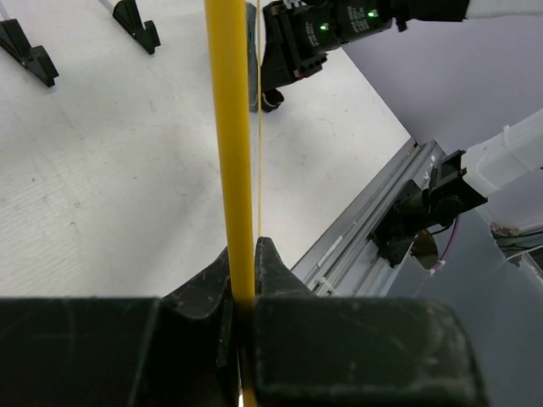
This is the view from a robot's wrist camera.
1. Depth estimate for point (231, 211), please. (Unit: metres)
Roughly 0.070 m.
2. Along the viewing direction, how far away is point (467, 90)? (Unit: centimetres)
Roughly 69.2 cm.
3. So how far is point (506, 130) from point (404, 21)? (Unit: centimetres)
Roughly 21.9 cm.
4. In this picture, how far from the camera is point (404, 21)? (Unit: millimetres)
Roughly 350 mm.
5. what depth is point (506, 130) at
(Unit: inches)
Roughly 17.4 in.
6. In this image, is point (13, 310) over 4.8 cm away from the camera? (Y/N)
N.
